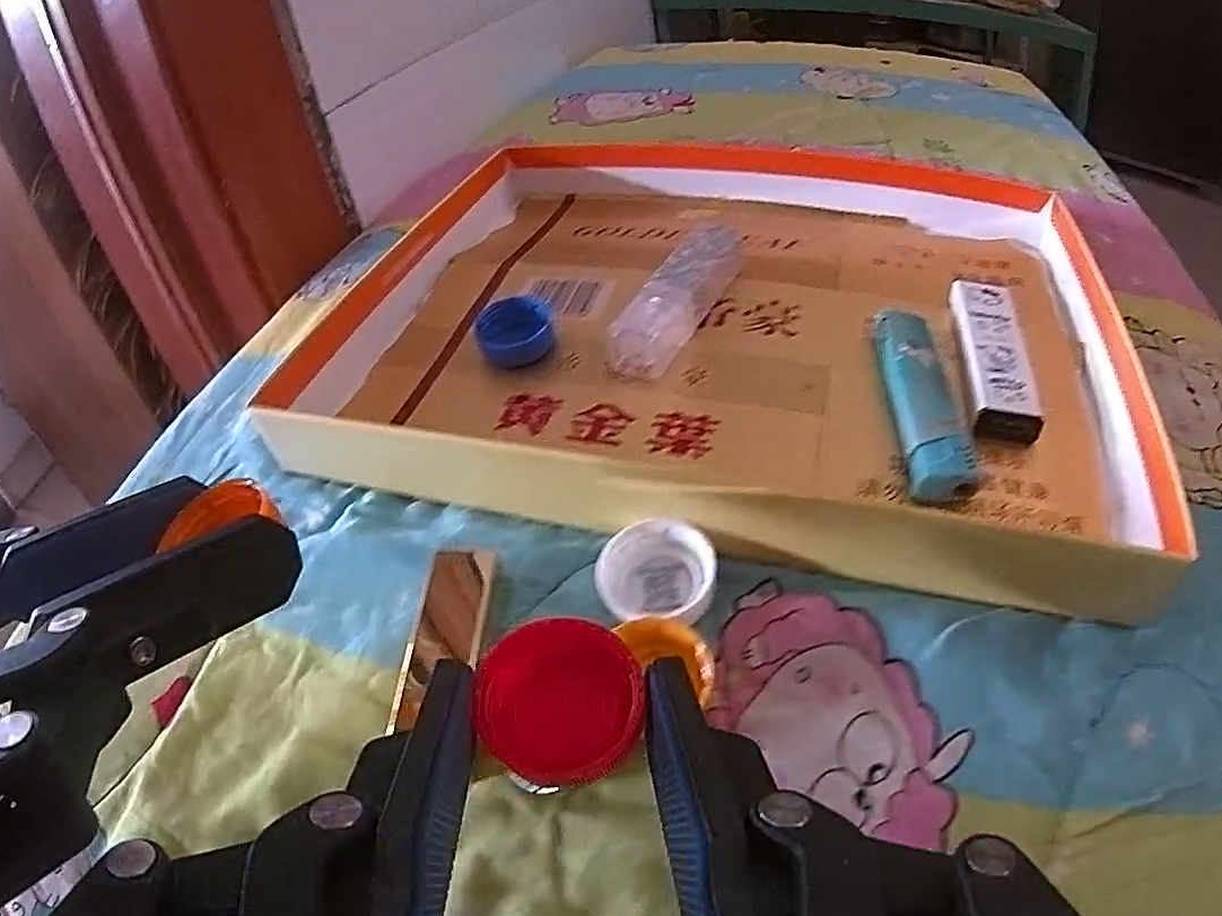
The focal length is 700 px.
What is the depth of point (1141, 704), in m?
0.134
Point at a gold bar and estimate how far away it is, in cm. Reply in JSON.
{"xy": [447, 626], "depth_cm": 17.5}
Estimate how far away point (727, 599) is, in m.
0.183
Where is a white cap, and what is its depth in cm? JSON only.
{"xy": [658, 575], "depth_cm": 18.7}
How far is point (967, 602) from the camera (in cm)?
16.6
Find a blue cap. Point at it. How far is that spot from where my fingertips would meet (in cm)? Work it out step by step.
Where the fingertips would meet: at (570, 689), depth ≈ 12.9 cm
Blue cap: at (515, 332), depth ≈ 26.9 cm
Ahead = object depth − fingertip depth = 26.9 − 12.9 = 14.0 cm
Right of the fingertips ≈ -2.1 cm
Down from the fingertips ≈ -10.2 cm
Total distance = √(ahead² + right² + down²) = √(14.0² + (-2.1)² + (-10.2)²) = 17.4 cm
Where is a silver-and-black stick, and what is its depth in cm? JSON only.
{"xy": [1001, 355], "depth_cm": 20.9}
